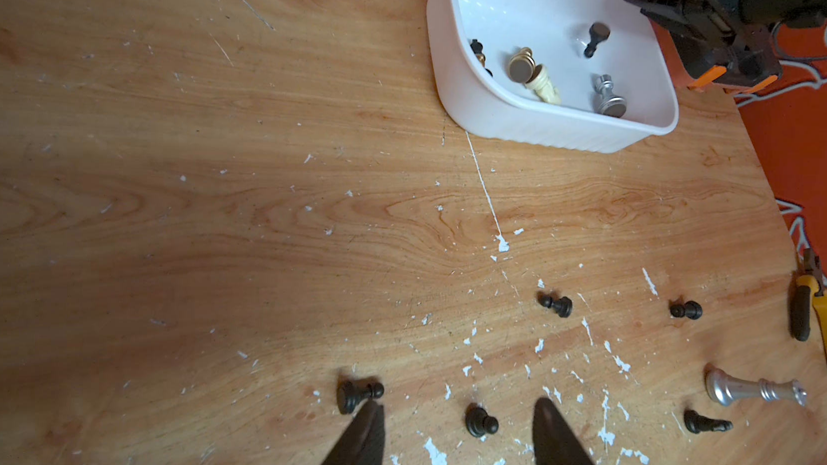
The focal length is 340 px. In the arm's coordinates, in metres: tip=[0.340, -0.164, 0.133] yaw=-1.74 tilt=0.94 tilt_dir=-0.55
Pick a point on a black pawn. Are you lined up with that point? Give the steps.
Black pawn: at (352, 393)
Where the gripper would land, going straight down: (363, 391)
Offset right in the image ≈ -0.009 m
Offset up in the image ≈ -0.001 m
Image right, in the arm's axes = (cos(yaw), sin(yaw)) = (cos(-1.74), sin(-1.74)) = (-0.168, -0.986)
Image up, in the arm's axes = (-sin(yaw), cos(yaw)) = (0.986, -0.168)
Move = offset right · image right + offset up · image up = -0.009 · (-0.168, -0.986) + (-0.001) · (0.986, -0.168) = (0.001, 0.009) m
Target = tip + move = (0.340, -0.164) + (0.001, 0.009) = (0.341, -0.155) m
Distance to move = √(0.001² + 0.009²) = 0.009 m
Lined up (within 0.02 m)? 0.009 < 0.02, so yes
